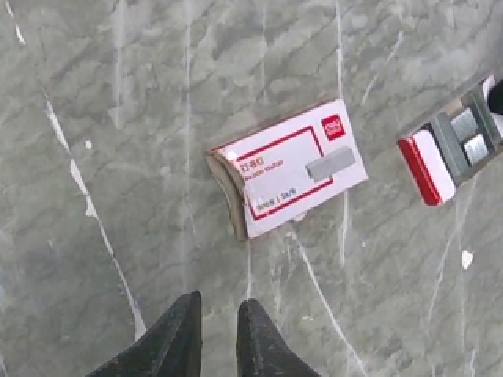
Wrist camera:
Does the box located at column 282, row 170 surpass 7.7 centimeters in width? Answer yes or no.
No
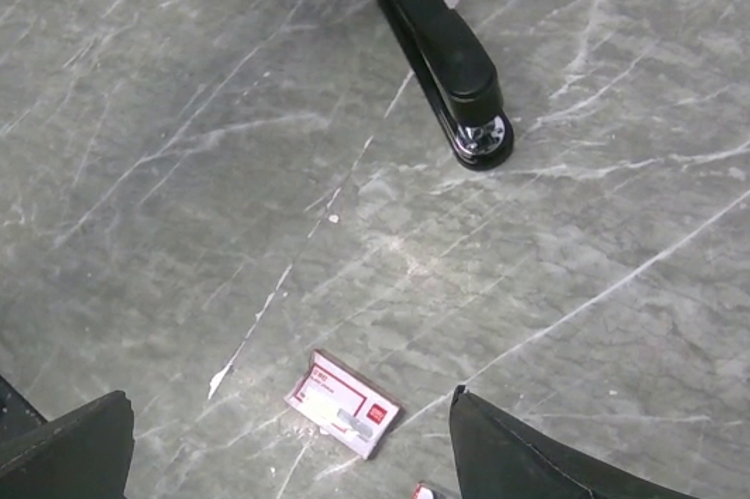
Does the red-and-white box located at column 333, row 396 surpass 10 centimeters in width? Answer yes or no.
No
